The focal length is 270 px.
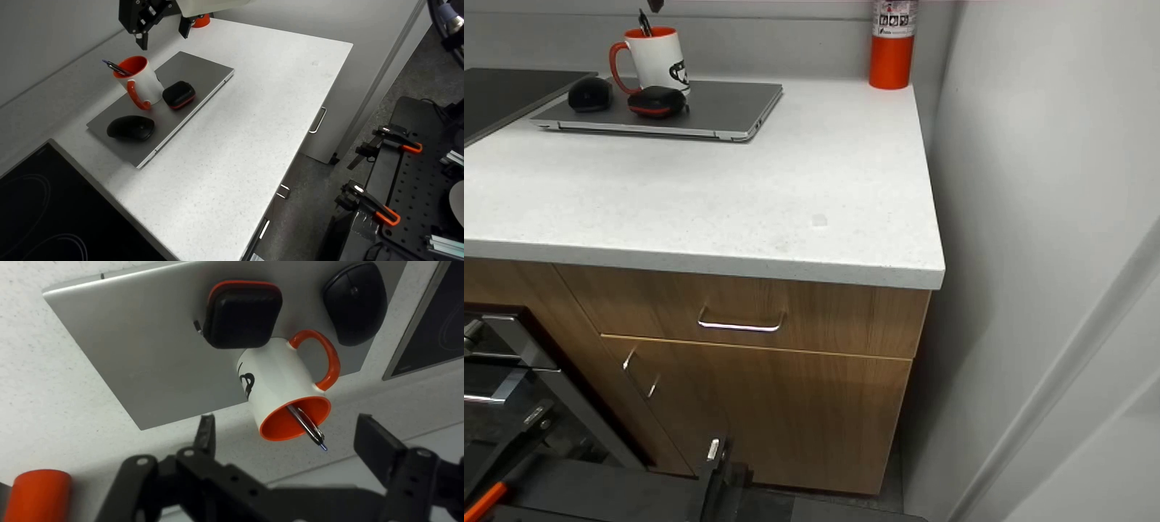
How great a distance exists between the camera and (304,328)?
328mm

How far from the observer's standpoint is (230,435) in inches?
20.19

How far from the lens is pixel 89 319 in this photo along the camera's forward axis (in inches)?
9.82

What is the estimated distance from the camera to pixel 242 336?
271 mm

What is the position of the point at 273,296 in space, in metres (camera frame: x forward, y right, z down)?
(0.248, 0.037, -0.090)

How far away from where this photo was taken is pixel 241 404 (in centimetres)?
44.5

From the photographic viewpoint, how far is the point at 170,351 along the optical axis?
0.988 feet

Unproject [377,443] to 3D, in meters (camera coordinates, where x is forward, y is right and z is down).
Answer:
(0.136, 0.074, 0.026)

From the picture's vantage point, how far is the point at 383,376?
49.4cm

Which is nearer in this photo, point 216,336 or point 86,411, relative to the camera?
point 216,336

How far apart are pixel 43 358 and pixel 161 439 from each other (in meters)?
0.227

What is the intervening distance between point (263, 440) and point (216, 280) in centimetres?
33.9

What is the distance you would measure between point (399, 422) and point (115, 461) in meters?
0.533

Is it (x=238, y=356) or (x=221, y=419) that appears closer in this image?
(x=238, y=356)

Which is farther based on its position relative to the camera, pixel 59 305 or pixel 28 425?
pixel 28 425

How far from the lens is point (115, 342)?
0.275 metres

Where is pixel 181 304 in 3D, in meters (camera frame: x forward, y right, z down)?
(0.263, -0.051, -0.087)

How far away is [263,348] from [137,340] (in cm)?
14.1

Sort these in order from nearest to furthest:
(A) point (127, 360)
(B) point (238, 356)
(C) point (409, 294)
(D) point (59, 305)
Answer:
(D) point (59, 305), (A) point (127, 360), (B) point (238, 356), (C) point (409, 294)

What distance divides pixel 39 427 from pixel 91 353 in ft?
0.559

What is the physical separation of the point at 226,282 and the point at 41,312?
0.579 ft

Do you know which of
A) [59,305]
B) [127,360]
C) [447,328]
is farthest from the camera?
[447,328]

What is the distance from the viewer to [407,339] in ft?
1.384
